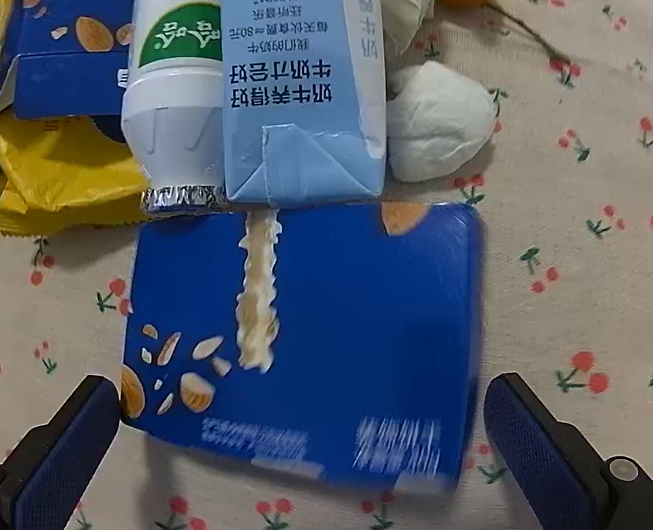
Query: which is nearer, the surface at [391, 346] or the surface at [611, 157]
Result: the surface at [391, 346]
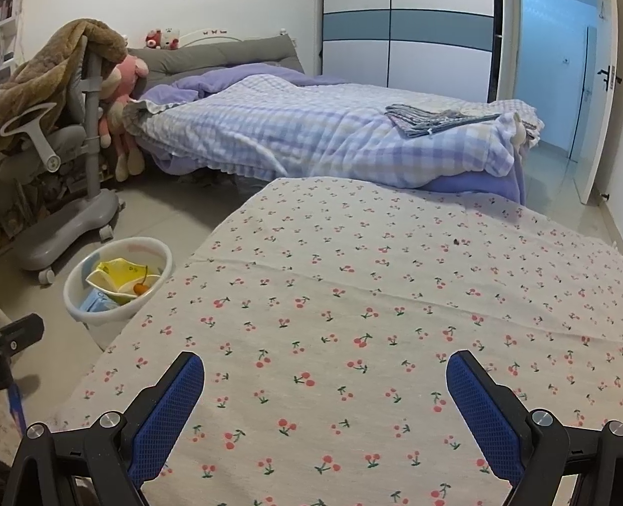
Query: which is nearer, the surface at [96, 171] or the surface at [371, 385]
Result: the surface at [371, 385]
